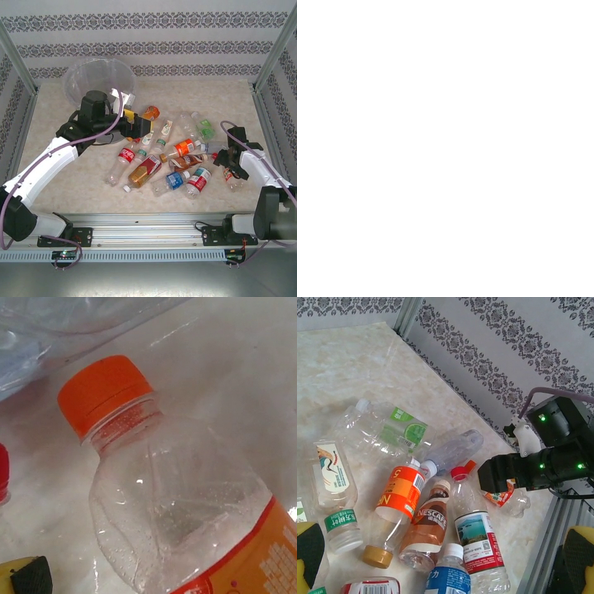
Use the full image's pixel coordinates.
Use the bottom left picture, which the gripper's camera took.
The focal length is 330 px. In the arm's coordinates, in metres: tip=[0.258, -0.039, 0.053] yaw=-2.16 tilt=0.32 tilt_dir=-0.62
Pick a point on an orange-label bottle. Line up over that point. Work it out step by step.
Orange-label bottle: at (200, 533)
Spot straight below the gripper: (194, 572)
Gap right in the picture: about 0.002 m
Gap up in the picture: about 0.011 m
Picture right, in the arm's axes = (cos(yaw), sin(yaw)) = (cos(-2.16), sin(-2.16)) = (-0.556, -0.831)
Picture up, in the arm's axes = (-sin(yaw), cos(yaw)) = (0.831, -0.556)
Move = gap right * picture right + gap up * picture up = 0.002 * (-0.556, -0.831) + 0.011 * (0.831, -0.556) = (0.008, -0.008) m
Goal = tip + move = (0.258, -0.039) + (0.008, -0.008) = (0.266, -0.047) m
Length of the move = sqrt(0.008^2 + (-0.008)^2) = 0.011 m
Lined up to begin with (within 0.02 m)? 0.011 < 0.02, so yes
